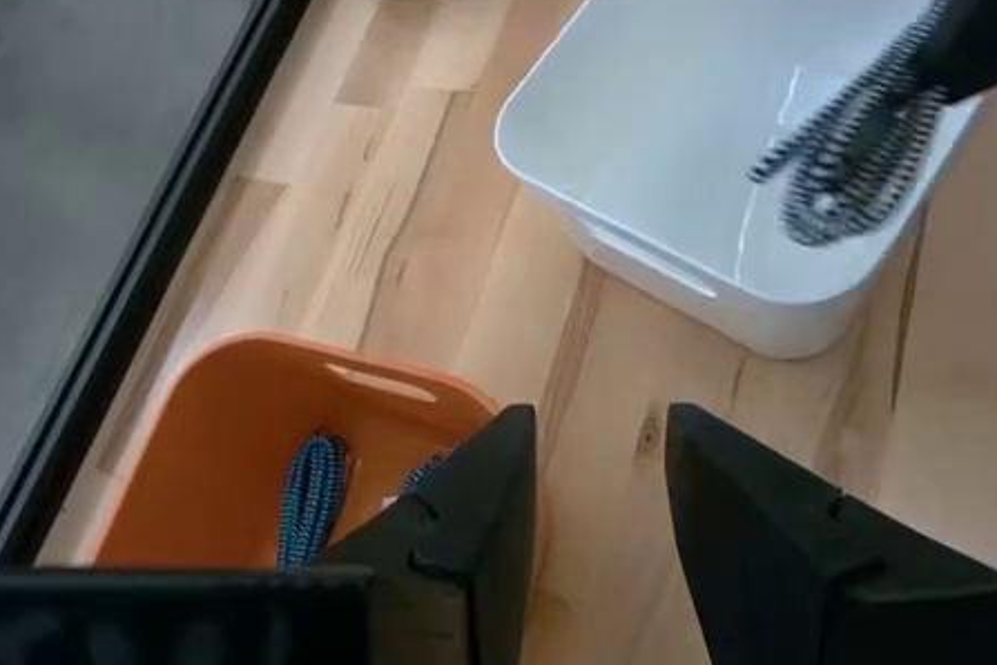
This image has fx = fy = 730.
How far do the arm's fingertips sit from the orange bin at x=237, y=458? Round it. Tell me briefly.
Roughly 22 centimetres.
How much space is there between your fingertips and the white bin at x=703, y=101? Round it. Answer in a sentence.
It's 25 centimetres.
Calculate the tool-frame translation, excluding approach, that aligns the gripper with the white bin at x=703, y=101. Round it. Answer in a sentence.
You'd move 7 centimetres right and 3 centimetres up.
